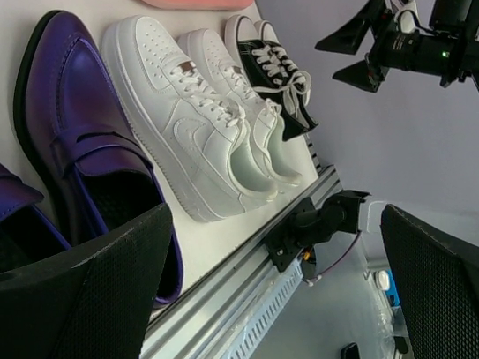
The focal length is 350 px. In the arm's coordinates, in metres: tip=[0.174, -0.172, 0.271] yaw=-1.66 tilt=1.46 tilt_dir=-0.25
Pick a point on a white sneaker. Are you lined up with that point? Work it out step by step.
White sneaker: at (190, 128)
Going straight down, the gripper lands at: (8, 272)
Offset right in the picture ~ 0.106 m
Offset up in the picture ~ 0.173 m
Picture right, in the arm's axes = (cos(yaw), sin(yaw)) = (cos(-1.66), sin(-1.66)) = (-0.089, -0.996)
Picture up, in the arm's axes = (-sin(yaw), cos(yaw)) = (0.996, -0.089)
Move = offset right * picture right + offset up * picture up = 0.106 * (-0.089, -0.996) + 0.173 * (0.996, -0.089) = (0.163, -0.121) m
Goal = tip + move = (0.174, -0.172) + (0.163, -0.121) = (0.337, -0.293) m
Length of the move = sqrt(0.163**2 + (-0.121)**2) = 0.203 m
Lined up (within 0.02 m)? 0.203 >= 0.02, so no
